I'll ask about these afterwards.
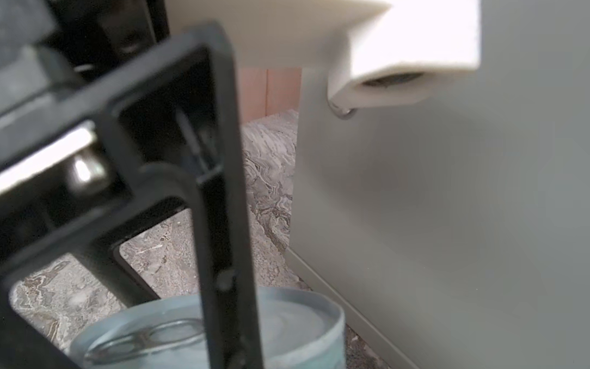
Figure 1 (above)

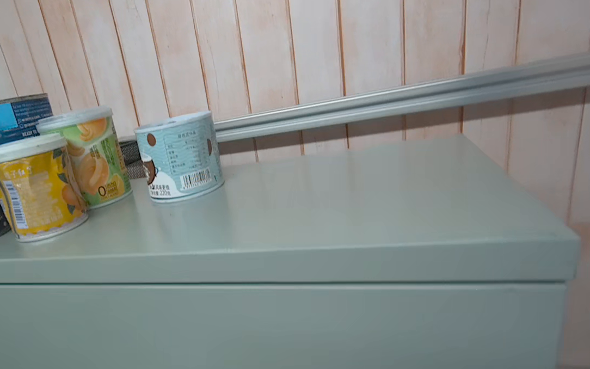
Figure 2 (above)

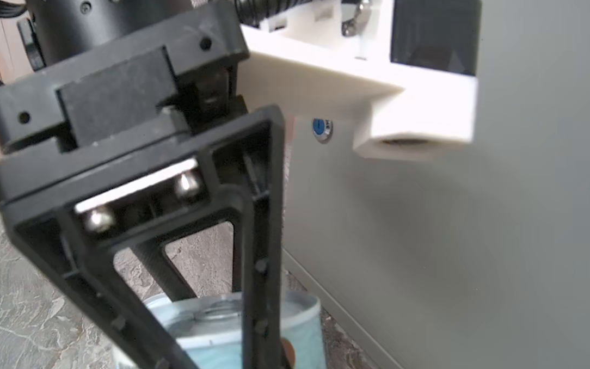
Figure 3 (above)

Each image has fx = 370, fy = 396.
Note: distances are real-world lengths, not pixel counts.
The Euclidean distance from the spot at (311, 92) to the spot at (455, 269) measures 185 mm.
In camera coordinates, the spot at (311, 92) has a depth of 132 mm.
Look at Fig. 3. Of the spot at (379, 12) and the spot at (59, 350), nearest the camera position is the spot at (379, 12).
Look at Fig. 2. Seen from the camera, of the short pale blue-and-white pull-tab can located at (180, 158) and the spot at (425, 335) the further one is the short pale blue-and-white pull-tab can located at (180, 158).
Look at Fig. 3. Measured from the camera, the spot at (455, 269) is 265 mm away.
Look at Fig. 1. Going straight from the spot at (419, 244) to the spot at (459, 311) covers 41 mm.
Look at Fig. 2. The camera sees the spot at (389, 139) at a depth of 562 mm.
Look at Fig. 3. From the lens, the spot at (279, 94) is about 133 mm away.
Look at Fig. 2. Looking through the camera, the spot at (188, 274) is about 211 mm away.
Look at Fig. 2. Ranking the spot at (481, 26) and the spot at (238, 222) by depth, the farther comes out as the spot at (481, 26).
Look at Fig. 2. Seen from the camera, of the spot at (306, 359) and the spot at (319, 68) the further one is the spot at (319, 68).
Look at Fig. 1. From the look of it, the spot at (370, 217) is 269 mm from the camera.
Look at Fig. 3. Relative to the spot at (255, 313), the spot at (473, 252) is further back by 169 mm.
